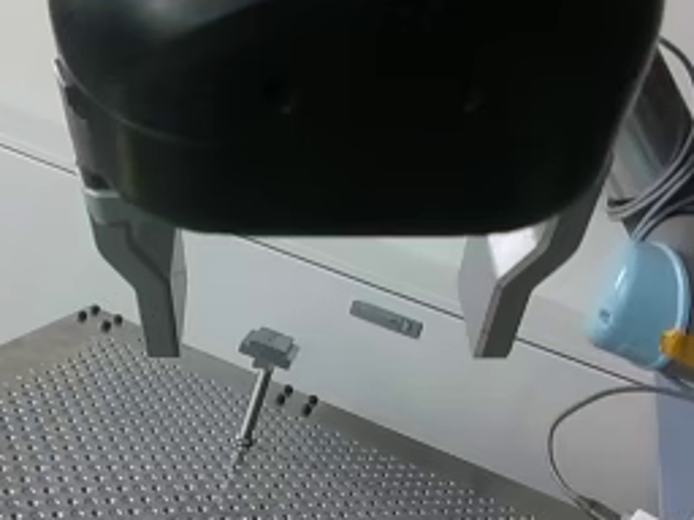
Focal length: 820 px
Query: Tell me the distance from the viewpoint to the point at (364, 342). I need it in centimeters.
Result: 134.5 cm.
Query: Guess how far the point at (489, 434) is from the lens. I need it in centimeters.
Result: 133.8 cm.
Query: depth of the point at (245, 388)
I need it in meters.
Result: 0.855 m.
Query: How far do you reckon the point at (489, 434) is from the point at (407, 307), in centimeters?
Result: 24.4 cm.
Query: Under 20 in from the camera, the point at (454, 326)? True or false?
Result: False.
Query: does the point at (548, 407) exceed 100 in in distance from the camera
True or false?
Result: False.
